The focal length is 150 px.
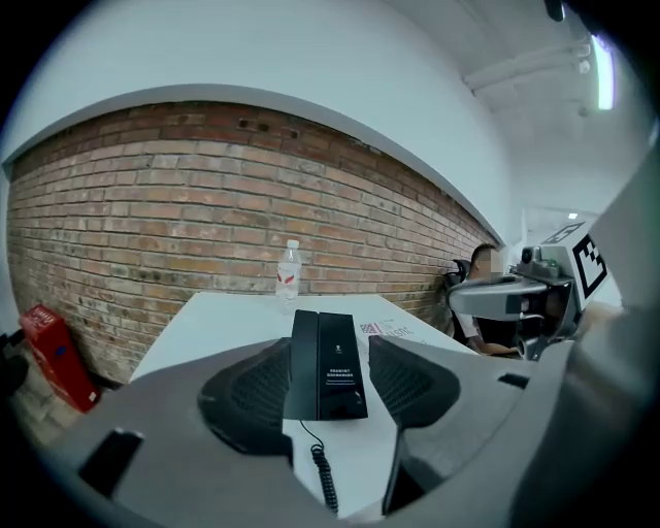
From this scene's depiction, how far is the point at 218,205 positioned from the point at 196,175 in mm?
139

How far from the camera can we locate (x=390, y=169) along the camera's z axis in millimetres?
679

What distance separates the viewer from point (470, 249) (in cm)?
122.2

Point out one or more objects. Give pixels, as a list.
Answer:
- coiled cord (322, 475)

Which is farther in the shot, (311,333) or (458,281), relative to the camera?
(458,281)

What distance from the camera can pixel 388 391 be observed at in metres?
0.07

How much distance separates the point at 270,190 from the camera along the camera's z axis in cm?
50.6

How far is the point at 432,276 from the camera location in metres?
0.99

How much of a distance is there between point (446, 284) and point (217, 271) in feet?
4.07

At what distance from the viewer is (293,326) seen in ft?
0.89

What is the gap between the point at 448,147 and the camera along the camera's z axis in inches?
25.27

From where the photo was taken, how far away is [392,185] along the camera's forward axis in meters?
0.70

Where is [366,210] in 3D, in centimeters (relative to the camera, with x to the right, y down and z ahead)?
(16.0, -23.8, 67.4)

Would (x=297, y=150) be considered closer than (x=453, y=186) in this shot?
Yes

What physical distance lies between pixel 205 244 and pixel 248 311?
11.02 inches

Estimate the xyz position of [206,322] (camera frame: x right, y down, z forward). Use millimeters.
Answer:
(-322, 153, 328)

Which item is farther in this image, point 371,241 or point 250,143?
point 371,241

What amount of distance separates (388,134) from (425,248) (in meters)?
0.69
